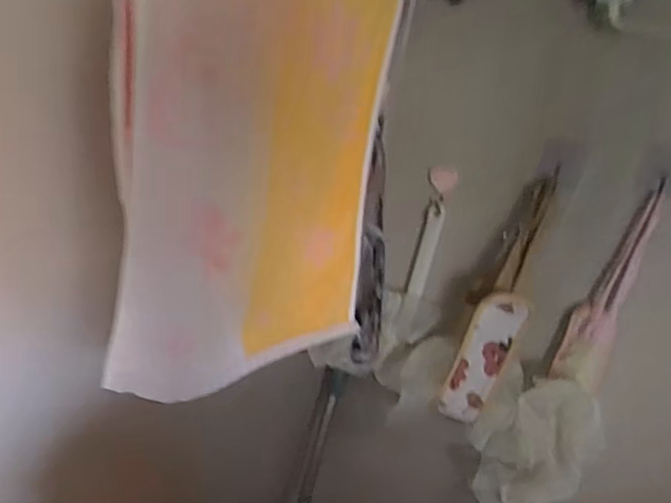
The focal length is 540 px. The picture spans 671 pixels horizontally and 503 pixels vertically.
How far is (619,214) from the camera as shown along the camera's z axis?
787 millimetres

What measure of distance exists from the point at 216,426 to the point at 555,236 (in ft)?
2.24

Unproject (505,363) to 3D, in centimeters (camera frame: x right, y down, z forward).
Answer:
(24.0, 16.7, 82.6)

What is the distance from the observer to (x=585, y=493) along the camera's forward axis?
1180mm

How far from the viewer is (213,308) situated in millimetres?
476

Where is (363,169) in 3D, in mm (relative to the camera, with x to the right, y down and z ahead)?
(25, -83, 599)

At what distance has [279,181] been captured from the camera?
0.50m

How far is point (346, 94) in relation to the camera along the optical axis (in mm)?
547

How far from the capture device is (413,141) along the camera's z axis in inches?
35.78

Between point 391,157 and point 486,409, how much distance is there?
42.2 centimetres

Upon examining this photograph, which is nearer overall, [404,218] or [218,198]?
[218,198]

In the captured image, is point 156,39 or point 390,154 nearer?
point 156,39

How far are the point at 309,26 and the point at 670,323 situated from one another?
2.864 ft

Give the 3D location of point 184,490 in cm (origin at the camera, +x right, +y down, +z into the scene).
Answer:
(-31.2, 49.7, 103.6)

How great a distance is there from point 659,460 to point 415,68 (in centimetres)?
81.7

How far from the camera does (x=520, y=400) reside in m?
0.82

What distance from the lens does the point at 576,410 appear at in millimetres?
783

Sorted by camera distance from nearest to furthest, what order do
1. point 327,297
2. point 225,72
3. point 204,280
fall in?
point 225,72
point 204,280
point 327,297

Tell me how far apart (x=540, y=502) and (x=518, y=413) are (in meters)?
0.15

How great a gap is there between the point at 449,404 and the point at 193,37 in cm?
65.0

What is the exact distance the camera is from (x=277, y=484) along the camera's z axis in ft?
3.42

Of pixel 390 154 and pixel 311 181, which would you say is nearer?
pixel 311 181

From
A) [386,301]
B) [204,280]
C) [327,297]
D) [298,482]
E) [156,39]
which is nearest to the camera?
[156,39]
